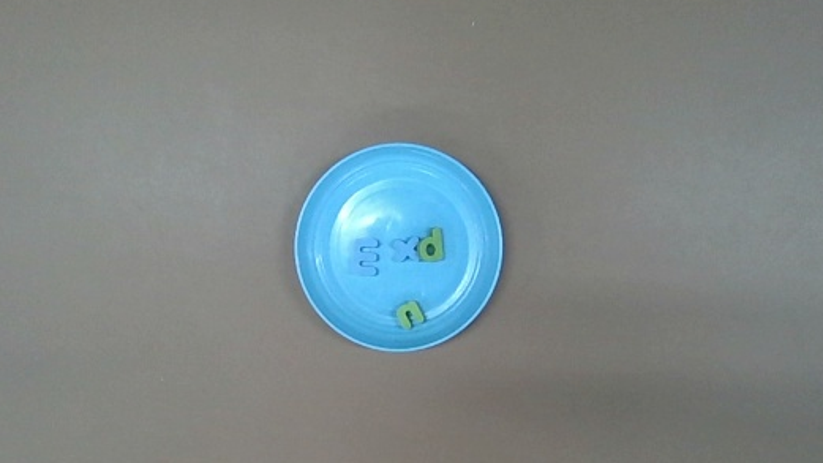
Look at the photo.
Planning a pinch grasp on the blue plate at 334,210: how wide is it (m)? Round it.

0.20 m, roughly.

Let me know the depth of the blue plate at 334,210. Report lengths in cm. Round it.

The depth is 60 cm.

